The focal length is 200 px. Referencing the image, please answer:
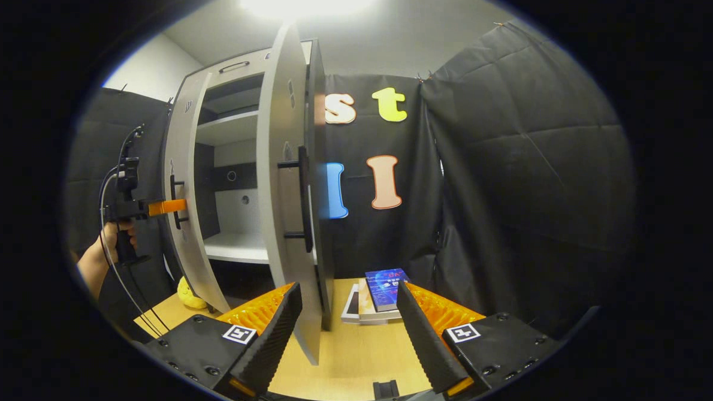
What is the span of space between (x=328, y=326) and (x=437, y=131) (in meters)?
1.10

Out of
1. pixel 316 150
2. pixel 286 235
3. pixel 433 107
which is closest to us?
pixel 286 235

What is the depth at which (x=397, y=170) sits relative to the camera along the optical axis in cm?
96.4

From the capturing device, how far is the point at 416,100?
938 mm

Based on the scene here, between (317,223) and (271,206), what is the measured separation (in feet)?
0.85

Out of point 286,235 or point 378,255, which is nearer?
point 286,235

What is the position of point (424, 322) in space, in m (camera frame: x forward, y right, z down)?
(0.081, 0.038, 0.075)

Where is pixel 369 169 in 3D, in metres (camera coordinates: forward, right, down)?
(0.950, 0.065, -0.172)

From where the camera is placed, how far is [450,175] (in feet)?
2.83

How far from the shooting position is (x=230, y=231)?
0.69 meters

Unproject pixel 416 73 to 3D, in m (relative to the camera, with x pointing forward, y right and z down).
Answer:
(0.934, 0.384, -0.911)

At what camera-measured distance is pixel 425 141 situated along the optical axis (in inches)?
37.35

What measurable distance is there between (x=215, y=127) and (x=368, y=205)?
0.77m

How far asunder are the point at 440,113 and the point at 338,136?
0.53 meters

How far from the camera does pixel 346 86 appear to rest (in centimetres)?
92.5

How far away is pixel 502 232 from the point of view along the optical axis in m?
0.58

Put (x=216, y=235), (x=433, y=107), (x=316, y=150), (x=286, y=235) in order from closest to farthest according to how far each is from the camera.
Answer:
(x=286, y=235)
(x=316, y=150)
(x=216, y=235)
(x=433, y=107)

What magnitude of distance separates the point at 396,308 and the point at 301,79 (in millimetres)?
786

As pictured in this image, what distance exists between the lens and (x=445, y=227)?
94.1 centimetres

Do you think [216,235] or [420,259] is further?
[420,259]

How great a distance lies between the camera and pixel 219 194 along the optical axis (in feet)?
2.17

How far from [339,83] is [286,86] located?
0.89 metres
